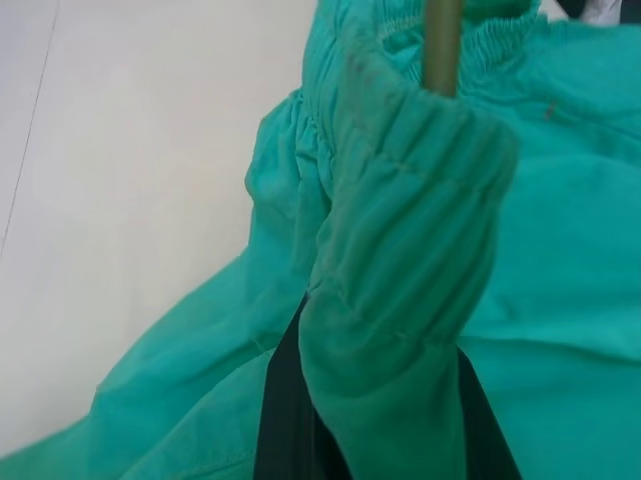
I'd like to know how much farther the spot at pixel (3, 95) is than the spot at pixel (39, 237) from where the camera is.
9.2 centimetres.
Report the depth value at the spot at pixel (152, 127).
26.5 centimetres.
How much distance separates the camera from the spot at pixel (219, 102)?
25.8 centimetres.
How far away does the spot at pixel (42, 141) sit from the point where this was shot?
29.2 centimetres.
What's the camera's distance to the spot at pixel (335, 347)?
6.1 centimetres.
How far from the camera would you say the spot at pixel (300, 173) is?
12.0 centimetres.
How far are the spot at pixel (300, 173) and the spot at pixel (219, 102) from each other?
16.7 centimetres.
Estimate the distance that separates the spot at pixel (152, 127) and the spot at pixel (335, 347).
25.3 centimetres.
